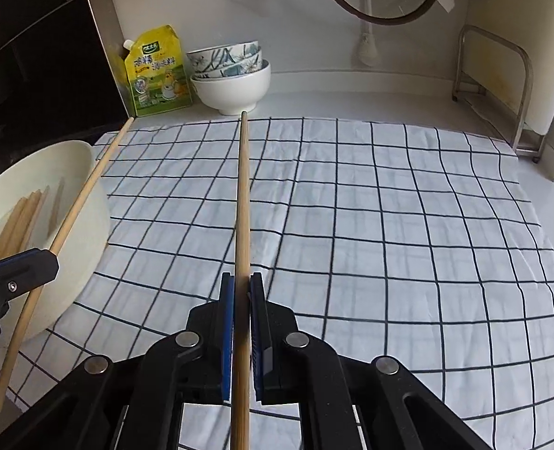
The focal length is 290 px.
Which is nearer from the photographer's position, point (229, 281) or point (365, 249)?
point (229, 281)

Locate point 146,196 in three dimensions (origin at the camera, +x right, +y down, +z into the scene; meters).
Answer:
(-0.159, -0.035, 0.327)

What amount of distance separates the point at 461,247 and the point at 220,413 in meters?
0.248

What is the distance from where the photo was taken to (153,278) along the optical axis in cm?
24.0

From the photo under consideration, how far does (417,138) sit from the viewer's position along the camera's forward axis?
33.6cm

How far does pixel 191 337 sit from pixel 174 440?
0.033 metres

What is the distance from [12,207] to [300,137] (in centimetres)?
45.3

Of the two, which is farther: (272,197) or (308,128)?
(308,128)

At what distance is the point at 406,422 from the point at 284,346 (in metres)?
0.041

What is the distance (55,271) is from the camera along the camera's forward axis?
4.93 inches

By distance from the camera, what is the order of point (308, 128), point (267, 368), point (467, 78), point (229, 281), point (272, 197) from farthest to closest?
point (467, 78)
point (308, 128)
point (272, 197)
point (229, 281)
point (267, 368)

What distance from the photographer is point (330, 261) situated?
24.2cm

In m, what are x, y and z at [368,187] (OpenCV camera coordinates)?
(0.101, -0.040, 0.304)

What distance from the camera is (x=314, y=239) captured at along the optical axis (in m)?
0.260

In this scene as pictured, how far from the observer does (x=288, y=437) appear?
14.7 cm

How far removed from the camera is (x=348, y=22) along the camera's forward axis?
0.414m

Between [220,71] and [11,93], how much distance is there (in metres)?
0.563

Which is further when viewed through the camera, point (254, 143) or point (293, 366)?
point (254, 143)

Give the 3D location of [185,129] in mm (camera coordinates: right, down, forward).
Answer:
(-139, -148, 412)

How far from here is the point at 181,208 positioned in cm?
30.3

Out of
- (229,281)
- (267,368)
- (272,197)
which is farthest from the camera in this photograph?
(272,197)

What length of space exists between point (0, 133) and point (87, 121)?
0.369 meters

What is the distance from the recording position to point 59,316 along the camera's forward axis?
8.24 inches
